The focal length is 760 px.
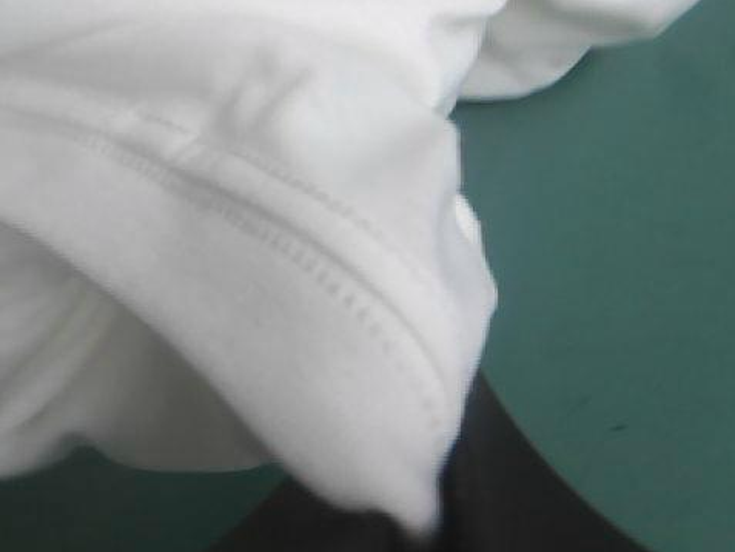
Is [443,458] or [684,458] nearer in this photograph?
[443,458]

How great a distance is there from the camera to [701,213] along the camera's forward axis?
0.699 ft

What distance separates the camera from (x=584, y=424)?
0.705ft

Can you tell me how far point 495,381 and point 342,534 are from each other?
14.2 cm

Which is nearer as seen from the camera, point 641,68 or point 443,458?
point 443,458

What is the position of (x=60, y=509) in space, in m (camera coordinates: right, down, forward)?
(-0.075, 0.057, 0.198)

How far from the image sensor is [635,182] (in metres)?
0.21

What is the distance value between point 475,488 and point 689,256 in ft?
0.51

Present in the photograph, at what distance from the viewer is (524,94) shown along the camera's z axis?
20.7 cm

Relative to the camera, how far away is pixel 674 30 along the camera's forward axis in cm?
20.9

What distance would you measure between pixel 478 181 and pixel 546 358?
53mm

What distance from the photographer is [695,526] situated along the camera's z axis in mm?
221

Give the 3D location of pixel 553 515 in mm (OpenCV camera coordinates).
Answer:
(18, 23, 76)

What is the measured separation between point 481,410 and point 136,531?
0.435 feet

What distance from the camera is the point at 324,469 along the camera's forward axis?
84 mm

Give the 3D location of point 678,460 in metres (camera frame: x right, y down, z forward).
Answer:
(0.088, 0.052, 0.219)

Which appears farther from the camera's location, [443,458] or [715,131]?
[715,131]

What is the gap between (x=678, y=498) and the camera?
220mm

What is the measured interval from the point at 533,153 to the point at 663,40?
5.1 centimetres

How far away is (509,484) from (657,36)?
16.8 centimetres

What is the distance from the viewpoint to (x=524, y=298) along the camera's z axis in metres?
0.21
